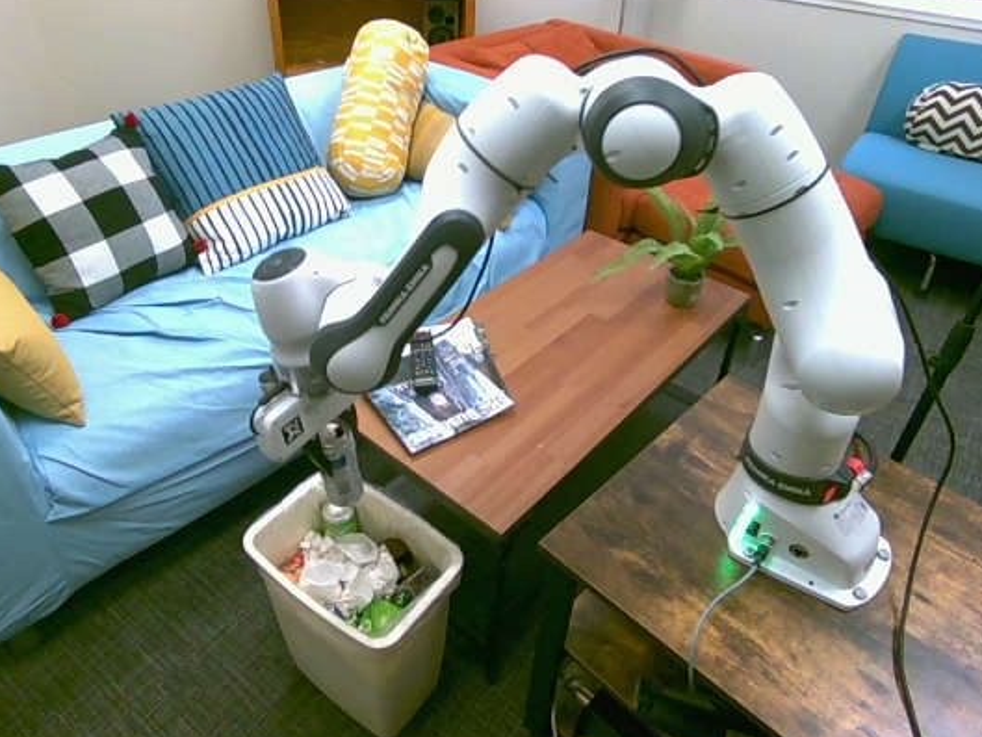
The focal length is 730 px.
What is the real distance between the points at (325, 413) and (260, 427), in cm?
9.7
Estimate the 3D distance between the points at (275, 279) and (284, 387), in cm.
16.0
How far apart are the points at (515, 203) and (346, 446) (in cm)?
48.6
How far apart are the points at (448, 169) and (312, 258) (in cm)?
21.5
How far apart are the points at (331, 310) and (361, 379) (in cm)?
9.1
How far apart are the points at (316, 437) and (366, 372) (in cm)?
24.0
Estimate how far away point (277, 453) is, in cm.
94.1
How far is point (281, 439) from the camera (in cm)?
93.9
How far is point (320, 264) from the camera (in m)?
0.872
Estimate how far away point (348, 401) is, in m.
1.021
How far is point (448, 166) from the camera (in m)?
0.762
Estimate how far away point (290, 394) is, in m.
0.945
